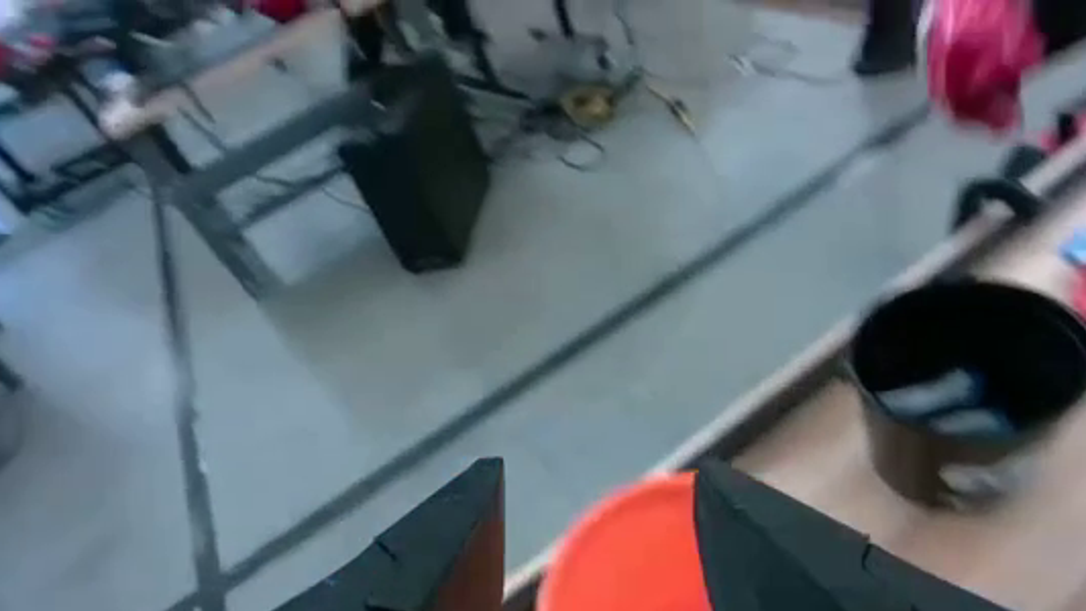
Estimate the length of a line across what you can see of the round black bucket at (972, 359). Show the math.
True span ~ 15.3 cm
Opposite edges: (955, 281), (1006, 490)
Span in the image = sqrt((1006 - 955)**2 + (490 - 281)**2) = 215 px
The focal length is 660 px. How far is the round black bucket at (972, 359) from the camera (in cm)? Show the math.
Distance from the camera = focal length * true span / span in the image = 660 * 15.3 / 215 = 47.0 cm
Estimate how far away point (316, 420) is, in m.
2.17
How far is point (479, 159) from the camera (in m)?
2.77
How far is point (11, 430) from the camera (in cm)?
277.6
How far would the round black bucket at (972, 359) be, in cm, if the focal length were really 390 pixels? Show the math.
Distance from the camera = focal length * true span / span in the image = 390 * 15.3 / 215 = 27.8 cm
